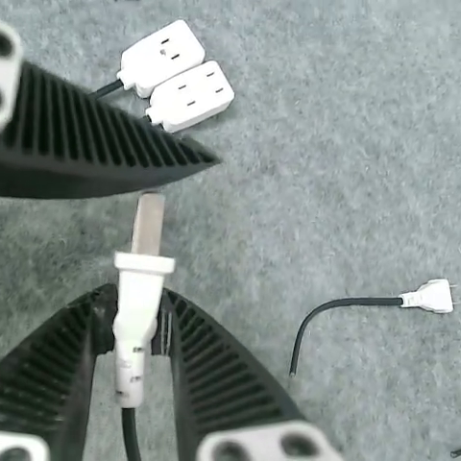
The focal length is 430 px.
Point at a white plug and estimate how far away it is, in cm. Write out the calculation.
Pixel: (200, 93)
Edges: (177, 77), (199, 122)
Apparent size = sqrt((199 - 177)^2 + (122 - 77)^2) = 50 px
Real size ≈ 3.1 cm
Depth = focal length * real size / apparent size = 430 * 3.1 / 50 = 26.7 cm
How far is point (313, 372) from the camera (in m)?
0.281
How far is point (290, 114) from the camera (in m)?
0.315
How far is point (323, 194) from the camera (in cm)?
30.9
